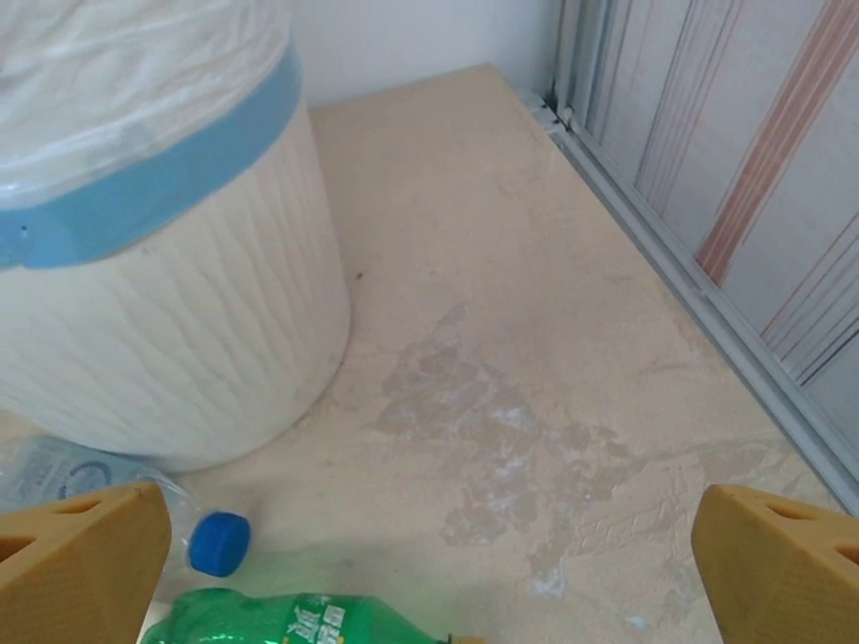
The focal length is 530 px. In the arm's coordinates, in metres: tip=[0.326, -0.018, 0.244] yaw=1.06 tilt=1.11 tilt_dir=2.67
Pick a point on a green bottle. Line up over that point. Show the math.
Green bottle: pixel (210, 616)
Going straight down, the gripper lands at: (468, 642)
Gap right in the image ≈ -0.122 m
Gap up in the image ≈ 0.006 m
Image right, in the arm's axes = (cos(yaw), sin(yaw)) = (cos(1.06), sin(1.06)) = (0.489, 0.872)
Image up, in the arm's axes = (-sin(yaw), cos(yaw)) = (-0.872, 0.489)
Move = gap right · image right + gap up · image up = -0.122 · (0.489, 0.872) + 0.006 · (-0.872, 0.489) = (-0.065, -0.103) m
New position = tip + move = (0.326, -0.018) + (-0.065, -0.103) = (0.261, -0.121) m
Distance to move = √((-0.065)² + (-0.103)²) = 0.122 m
Already lined up (within 0.02 m)? 0.122 ≥ 0.02, so no
